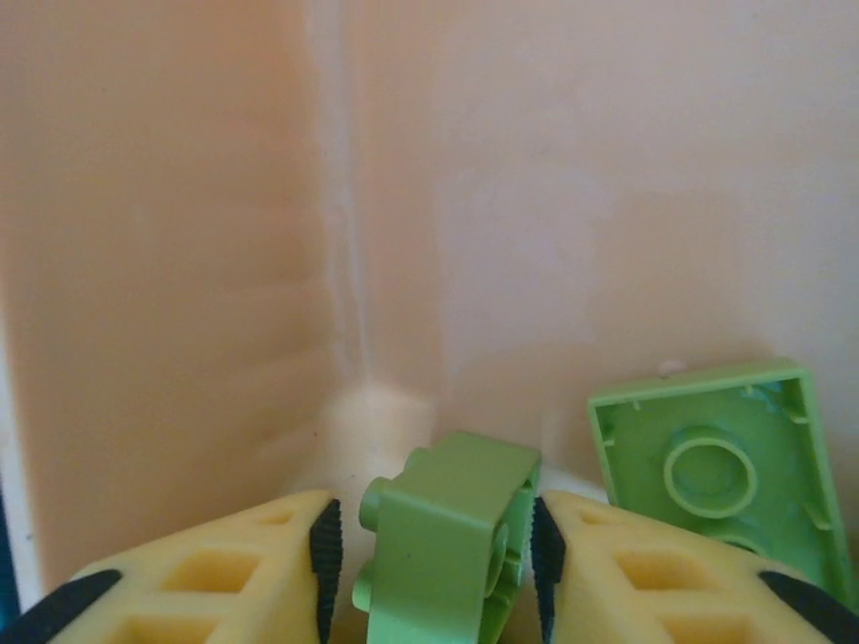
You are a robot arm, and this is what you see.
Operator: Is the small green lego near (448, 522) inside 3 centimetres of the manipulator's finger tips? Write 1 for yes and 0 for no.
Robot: 1
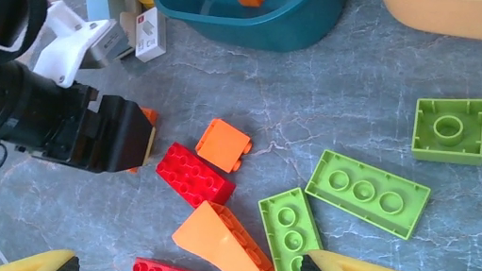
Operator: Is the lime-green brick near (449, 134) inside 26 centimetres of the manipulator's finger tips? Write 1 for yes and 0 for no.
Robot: 1
